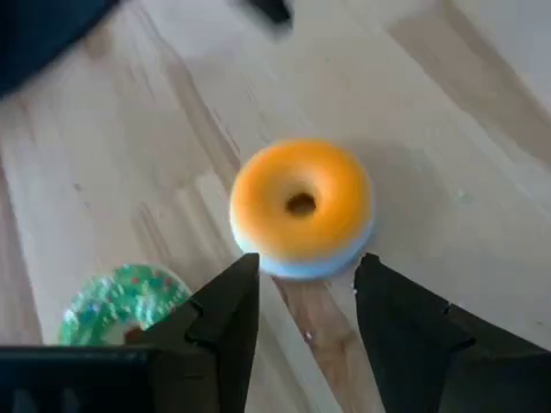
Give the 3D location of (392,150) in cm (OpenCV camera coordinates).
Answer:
(4.4, -2.1, 13.9)

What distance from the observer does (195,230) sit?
0.14 m

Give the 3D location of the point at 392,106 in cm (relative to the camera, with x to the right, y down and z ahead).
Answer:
(4.6, -3.9, 14.6)

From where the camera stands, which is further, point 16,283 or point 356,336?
point 16,283

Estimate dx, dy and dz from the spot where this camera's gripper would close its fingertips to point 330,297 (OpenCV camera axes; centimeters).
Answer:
(0.7, 1.1, 1.5)

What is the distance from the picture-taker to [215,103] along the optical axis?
0.539 feet

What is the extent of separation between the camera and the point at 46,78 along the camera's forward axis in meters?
0.19

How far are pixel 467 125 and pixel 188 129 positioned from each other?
11.2 cm

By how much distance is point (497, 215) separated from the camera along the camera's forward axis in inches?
4.83

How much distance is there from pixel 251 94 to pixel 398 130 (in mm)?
64

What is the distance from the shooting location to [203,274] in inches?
5.37

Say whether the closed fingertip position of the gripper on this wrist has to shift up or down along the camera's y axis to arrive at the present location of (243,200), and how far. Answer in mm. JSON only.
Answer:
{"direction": "up", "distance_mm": 22}

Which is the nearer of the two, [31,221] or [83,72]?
[31,221]

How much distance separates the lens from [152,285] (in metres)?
0.12

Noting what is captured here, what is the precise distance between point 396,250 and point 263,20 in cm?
12.5

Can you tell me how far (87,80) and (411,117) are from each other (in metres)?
0.15

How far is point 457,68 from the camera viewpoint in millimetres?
146

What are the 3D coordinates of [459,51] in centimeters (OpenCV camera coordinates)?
(7.4, -6.3, 14.9)

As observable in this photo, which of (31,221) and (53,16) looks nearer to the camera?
(31,221)

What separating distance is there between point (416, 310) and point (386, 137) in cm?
8.5

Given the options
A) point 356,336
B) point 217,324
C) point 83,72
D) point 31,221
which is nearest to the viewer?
point 217,324

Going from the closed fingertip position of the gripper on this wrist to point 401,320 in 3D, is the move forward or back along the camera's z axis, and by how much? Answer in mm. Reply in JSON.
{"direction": "back", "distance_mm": 35}

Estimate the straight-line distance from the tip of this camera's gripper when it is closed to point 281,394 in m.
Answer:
0.04

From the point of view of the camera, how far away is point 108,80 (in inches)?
7.22

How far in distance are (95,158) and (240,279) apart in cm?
11.5

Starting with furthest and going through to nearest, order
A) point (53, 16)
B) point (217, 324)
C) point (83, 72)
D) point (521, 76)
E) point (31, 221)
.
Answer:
point (53, 16), point (83, 72), point (31, 221), point (521, 76), point (217, 324)

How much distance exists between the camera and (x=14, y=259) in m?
0.16
